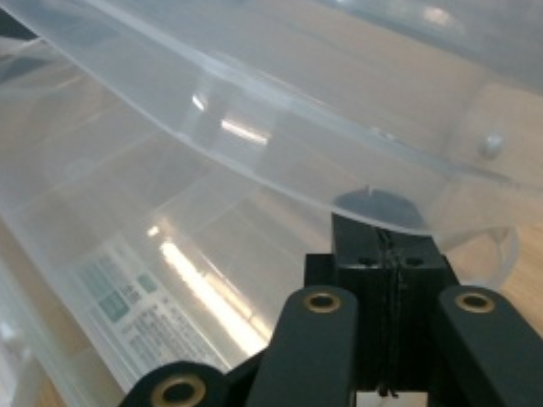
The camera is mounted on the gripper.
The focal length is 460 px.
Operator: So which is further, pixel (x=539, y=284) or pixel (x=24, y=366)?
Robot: pixel (x=539, y=284)
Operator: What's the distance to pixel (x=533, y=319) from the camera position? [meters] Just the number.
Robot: 0.268
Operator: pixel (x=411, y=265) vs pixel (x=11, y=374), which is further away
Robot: pixel (x=11, y=374)
